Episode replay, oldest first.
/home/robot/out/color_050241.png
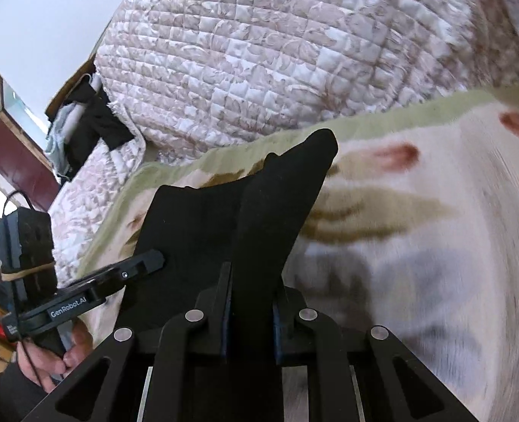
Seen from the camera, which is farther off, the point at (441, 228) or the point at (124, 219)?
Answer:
That would be the point at (124, 219).
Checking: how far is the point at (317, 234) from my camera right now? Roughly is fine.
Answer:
It's 23 cm away.
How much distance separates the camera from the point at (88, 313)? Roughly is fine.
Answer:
Approximately 35 cm.
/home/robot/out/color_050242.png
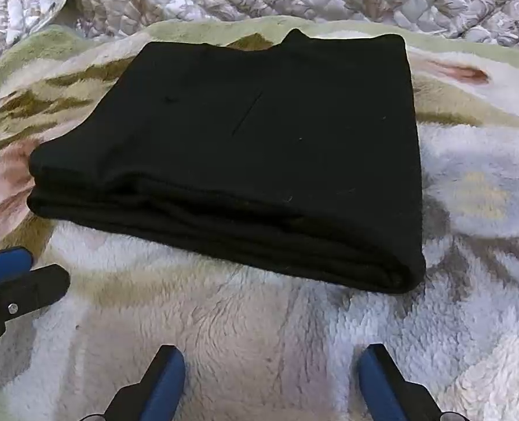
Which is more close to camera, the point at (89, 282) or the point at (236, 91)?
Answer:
It looks like the point at (89, 282) is nearer.
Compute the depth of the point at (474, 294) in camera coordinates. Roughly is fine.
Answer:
Its depth is about 12 cm.
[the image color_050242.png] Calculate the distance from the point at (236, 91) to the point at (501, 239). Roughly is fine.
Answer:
16 cm or so.
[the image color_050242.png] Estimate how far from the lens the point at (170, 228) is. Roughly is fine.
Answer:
Around 15 cm.
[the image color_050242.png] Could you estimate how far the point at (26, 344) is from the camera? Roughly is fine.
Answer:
The camera is 13 cm from the point at (26, 344).
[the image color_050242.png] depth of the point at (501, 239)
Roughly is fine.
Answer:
13 cm, roughly.
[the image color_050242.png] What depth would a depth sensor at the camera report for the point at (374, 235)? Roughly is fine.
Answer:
11 cm or so.
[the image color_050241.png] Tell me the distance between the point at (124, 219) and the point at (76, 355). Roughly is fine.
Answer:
Roughly 38 cm.
